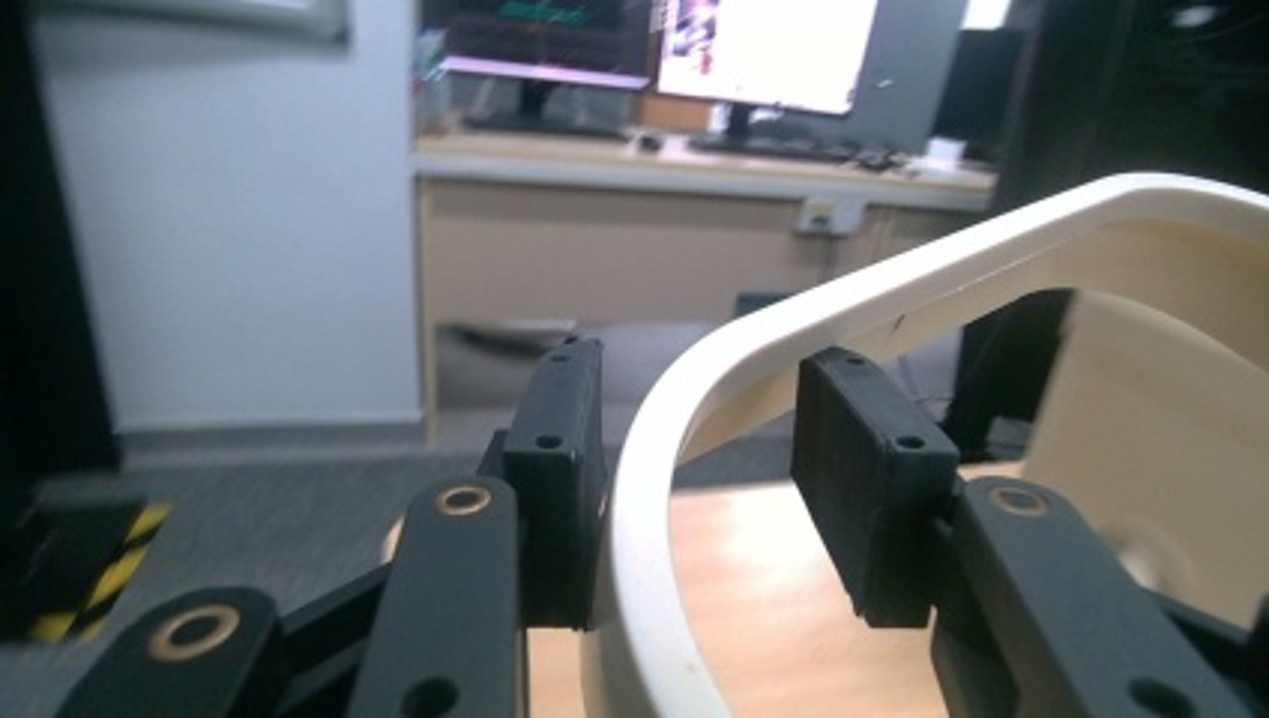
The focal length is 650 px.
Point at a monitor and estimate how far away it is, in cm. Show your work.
Location: (755, 52)
Edge pixels: (659, 71), (860, 71)
Span in the image = 860 - 659 = 201 px
Actual span: about 58.5 cm
Distance = focal length * actual span / span in the image = 650 * 58.5 / 201 = 189.2 cm
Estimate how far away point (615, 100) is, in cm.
213.5
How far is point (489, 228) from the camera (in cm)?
145.8
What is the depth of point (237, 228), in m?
1.300
